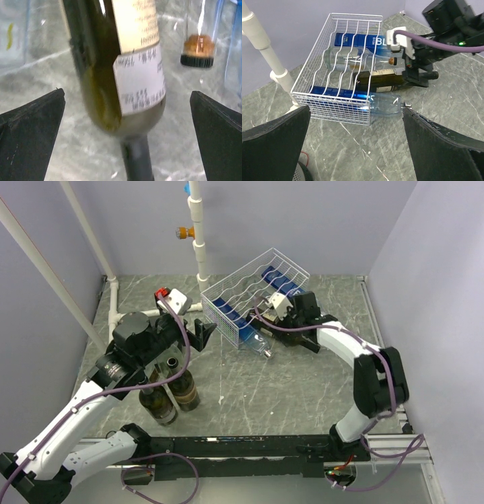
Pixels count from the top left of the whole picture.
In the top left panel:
In the photo, the brown cap near column 198, row 49 is found to the right of the gripper.
Counting only the direction the gripper points, the brown cap near column 198, row 49 is ahead of the jaw tips by 2 inches.
The distance from the camera to the dark green wine bottle near column 119, row 35 comes out to 6 inches.
